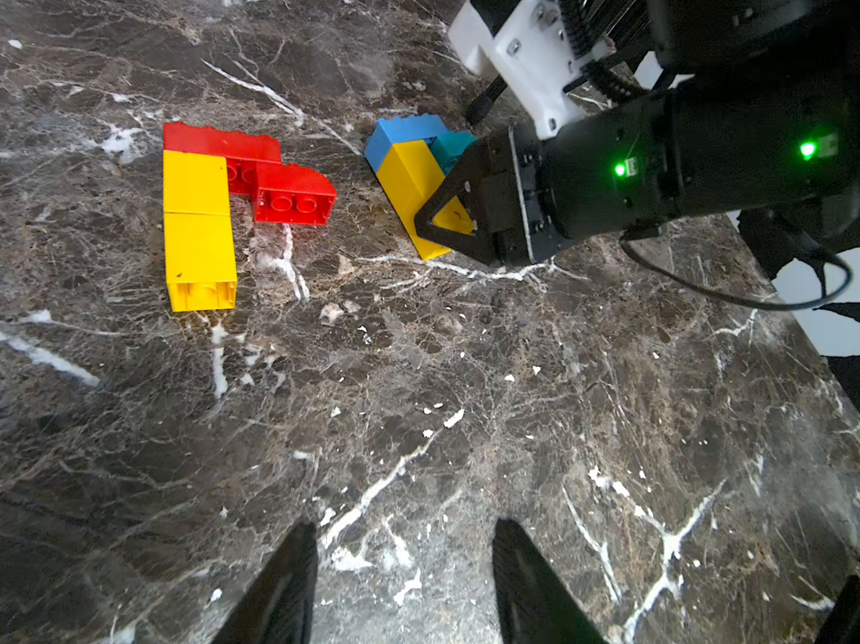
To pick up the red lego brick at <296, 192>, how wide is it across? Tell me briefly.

Just about 0.048 m.

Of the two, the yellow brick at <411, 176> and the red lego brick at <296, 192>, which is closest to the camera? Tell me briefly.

The red lego brick, I think.

